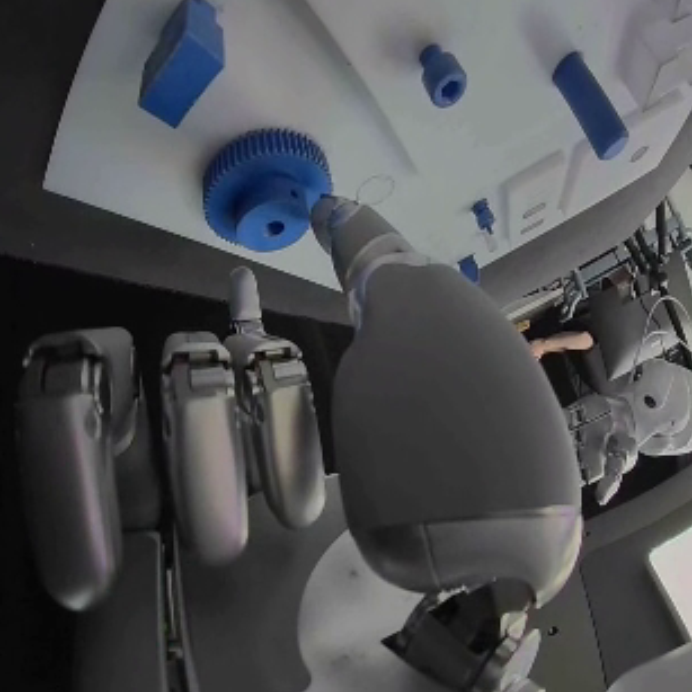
Question: How about the toothed round blue gear, does it exceed 2.6 cm across?
Answer: yes

